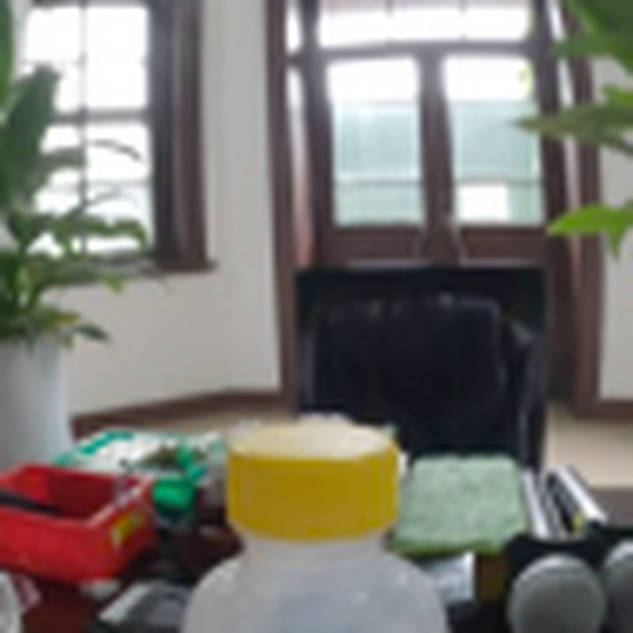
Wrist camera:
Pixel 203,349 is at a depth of 353.3 centimeters.
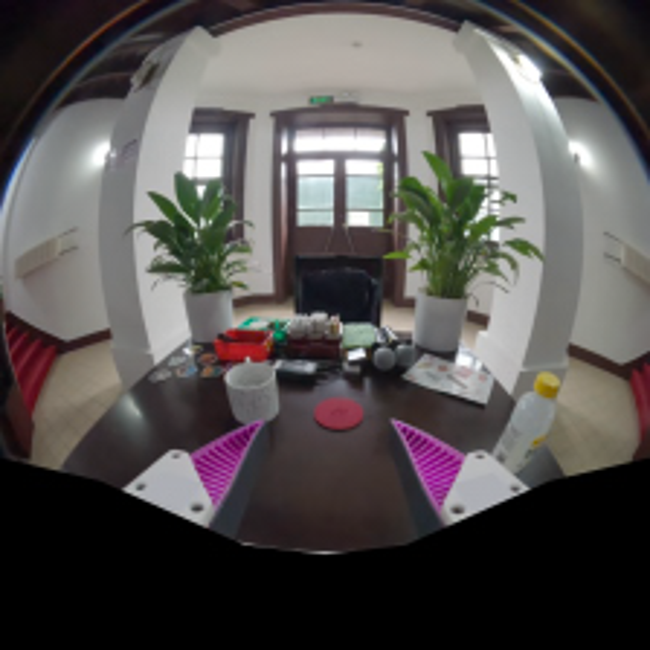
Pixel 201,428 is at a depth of 38.9 centimeters.
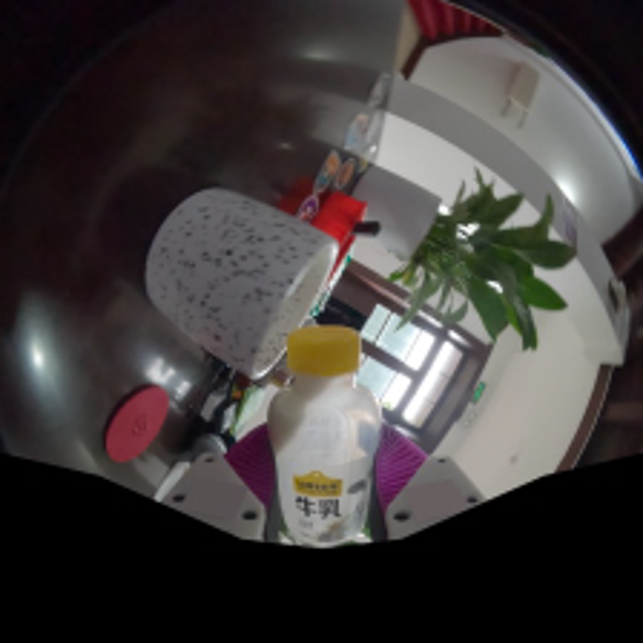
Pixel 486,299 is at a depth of 37.9 centimeters.
